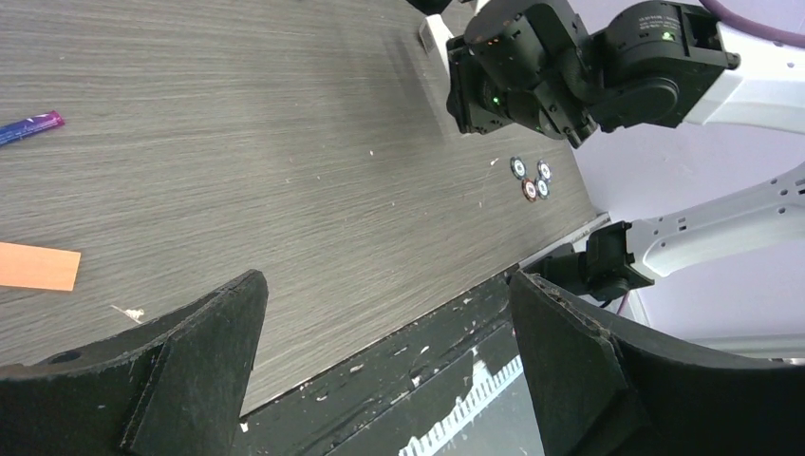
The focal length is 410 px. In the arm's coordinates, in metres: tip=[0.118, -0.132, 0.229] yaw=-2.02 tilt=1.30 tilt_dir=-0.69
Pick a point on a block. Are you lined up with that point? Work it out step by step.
Block: pixel (37, 267)
Spot straight below the gripper: (211, 328)
Gap right in the image ≈ -0.109 m
Gap up in the image ≈ 0.028 m
Image right, in the arm's axes = (cos(yaw), sin(yaw)) = (cos(-2.02), sin(-2.02)) = (-0.434, -0.901)
Image up, in the arm's axes = (-sin(yaw), cos(yaw)) = (0.901, -0.434)
Move = gap right · image right + gap up · image up = -0.109 · (-0.434, -0.901) + 0.028 · (0.901, -0.434) = (0.073, 0.086) m
Goal = tip + move = (0.118, -0.132) + (0.073, 0.086) = (0.191, -0.046) m
Distance to move = √(0.073² + 0.086²) = 0.113 m
Lined up (within 0.02 m)? 0.113 ≥ 0.02, so no
